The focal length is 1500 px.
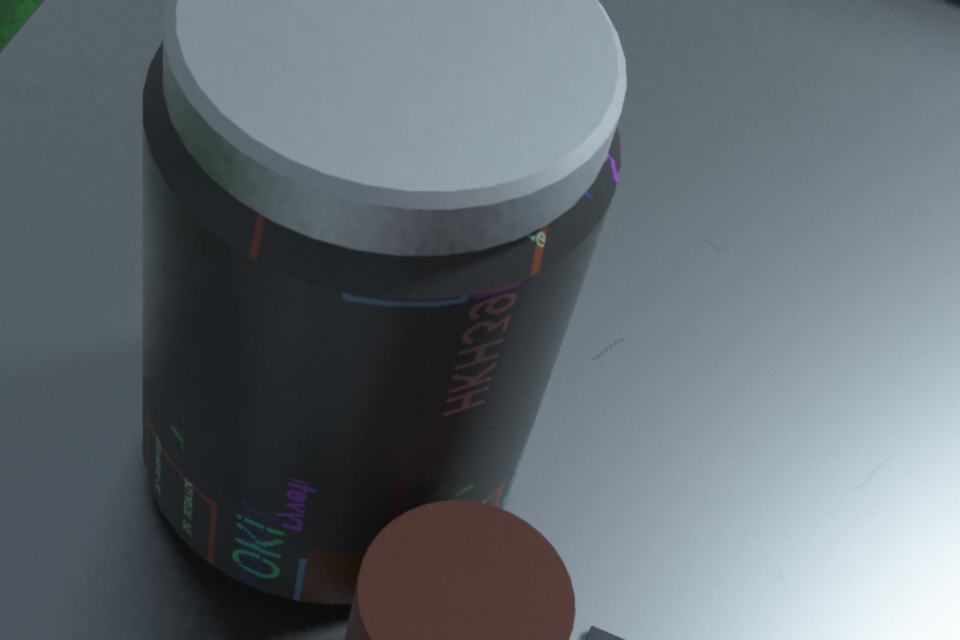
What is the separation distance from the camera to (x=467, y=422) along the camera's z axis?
281 millimetres

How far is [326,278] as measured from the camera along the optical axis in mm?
243

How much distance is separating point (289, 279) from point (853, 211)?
0.793 ft

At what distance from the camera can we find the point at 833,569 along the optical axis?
1.178 ft

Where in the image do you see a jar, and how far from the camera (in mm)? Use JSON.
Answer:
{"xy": [360, 261], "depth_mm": 243}

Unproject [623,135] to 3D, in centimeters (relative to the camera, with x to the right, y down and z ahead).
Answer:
(4.2, -5.4, 44.2)

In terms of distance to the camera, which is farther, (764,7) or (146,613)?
(764,7)

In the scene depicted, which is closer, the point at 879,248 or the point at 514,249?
the point at 514,249

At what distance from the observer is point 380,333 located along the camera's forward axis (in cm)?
25.1

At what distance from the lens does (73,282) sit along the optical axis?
1.225ft

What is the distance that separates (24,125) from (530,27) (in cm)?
19.3

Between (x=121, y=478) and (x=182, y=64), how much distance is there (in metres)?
0.130

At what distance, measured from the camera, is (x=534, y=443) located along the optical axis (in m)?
0.367

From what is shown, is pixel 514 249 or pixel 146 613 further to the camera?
pixel 146 613

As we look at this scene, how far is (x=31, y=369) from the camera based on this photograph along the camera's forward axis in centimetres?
35.5

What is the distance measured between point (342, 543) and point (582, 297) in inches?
4.80

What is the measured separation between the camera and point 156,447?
317mm

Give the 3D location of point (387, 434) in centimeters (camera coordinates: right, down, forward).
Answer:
(-1.7, 2.1, 27.5)
